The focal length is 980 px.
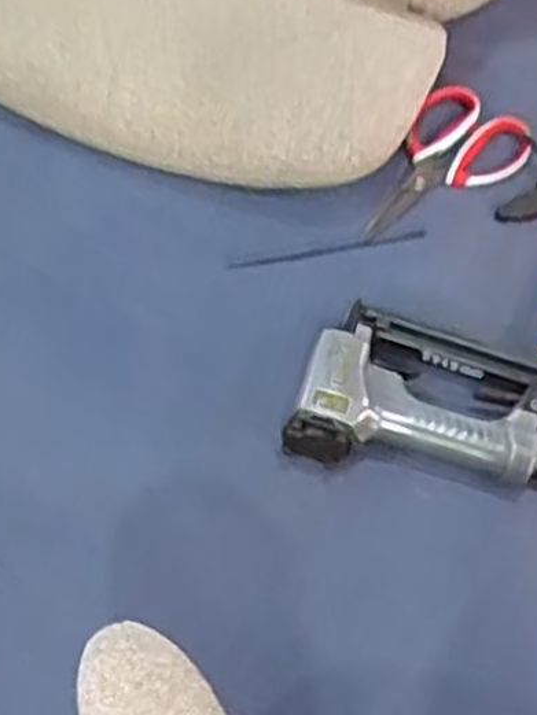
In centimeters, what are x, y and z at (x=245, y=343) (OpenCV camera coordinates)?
(-1.8, -0.8, 74.6)

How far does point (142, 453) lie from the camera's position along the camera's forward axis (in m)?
0.670

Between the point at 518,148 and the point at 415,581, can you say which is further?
the point at 518,148

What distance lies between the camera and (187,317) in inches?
29.57

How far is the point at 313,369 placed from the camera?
26.93 inches

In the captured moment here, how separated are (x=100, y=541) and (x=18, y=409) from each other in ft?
0.379

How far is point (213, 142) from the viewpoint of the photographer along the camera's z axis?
0.802 metres

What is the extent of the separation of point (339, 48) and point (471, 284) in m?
0.221

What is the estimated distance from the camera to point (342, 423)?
66.3 cm

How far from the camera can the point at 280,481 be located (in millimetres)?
680

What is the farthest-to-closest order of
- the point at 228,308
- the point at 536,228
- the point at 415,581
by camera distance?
the point at 536,228, the point at 228,308, the point at 415,581

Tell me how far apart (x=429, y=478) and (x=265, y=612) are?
15.4 cm

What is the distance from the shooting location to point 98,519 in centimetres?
64.5

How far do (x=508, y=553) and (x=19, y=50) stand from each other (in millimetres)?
556

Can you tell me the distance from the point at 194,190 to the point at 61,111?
128 mm

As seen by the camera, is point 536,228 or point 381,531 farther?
point 536,228

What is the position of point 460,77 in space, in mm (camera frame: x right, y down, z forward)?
(172, -246, 941)

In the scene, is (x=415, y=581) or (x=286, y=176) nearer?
(x=415, y=581)

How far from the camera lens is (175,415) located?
69.4cm

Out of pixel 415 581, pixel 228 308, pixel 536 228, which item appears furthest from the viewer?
pixel 536 228

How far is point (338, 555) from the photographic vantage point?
0.660 m

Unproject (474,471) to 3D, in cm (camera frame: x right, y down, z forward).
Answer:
(14.4, 8.1, 68.8)

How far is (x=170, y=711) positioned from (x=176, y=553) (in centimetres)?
29.0
